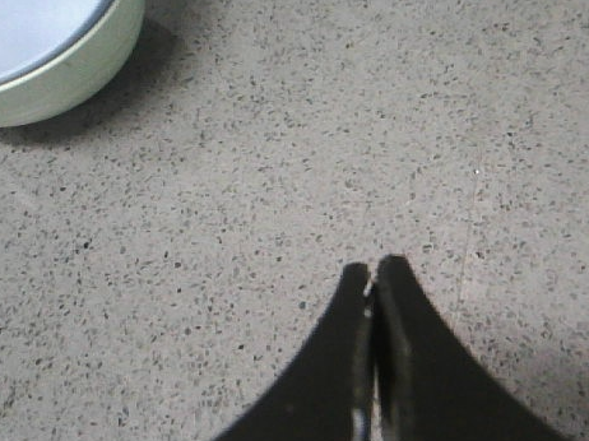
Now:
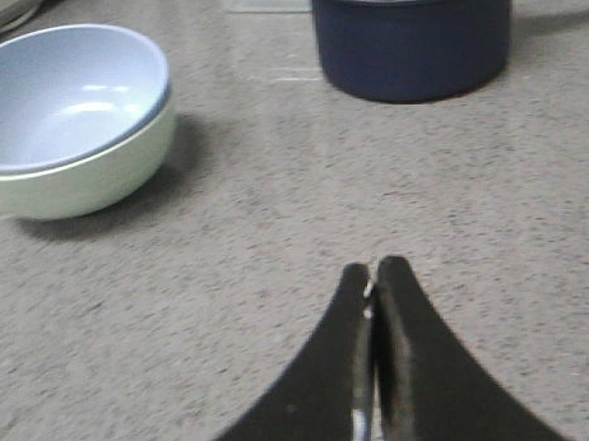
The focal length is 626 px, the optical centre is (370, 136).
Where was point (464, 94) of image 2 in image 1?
out of view
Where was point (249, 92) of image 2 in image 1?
out of view
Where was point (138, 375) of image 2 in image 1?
[143, 347]
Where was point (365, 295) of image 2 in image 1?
on the gripper
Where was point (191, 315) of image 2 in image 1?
[197, 266]
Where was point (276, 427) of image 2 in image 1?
on the gripper
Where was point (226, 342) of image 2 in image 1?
[241, 307]
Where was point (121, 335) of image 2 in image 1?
[118, 290]
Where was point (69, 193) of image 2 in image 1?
[23, 108]
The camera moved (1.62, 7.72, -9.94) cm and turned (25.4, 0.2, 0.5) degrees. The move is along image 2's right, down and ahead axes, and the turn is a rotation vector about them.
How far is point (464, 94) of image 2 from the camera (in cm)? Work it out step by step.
Same point in image 1: out of view, so can't triangulate
Estimated depth ≈ 47.4 cm
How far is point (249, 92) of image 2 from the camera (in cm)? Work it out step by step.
Same point in image 1: out of view, so can't triangulate
Estimated depth ≈ 51.0 cm
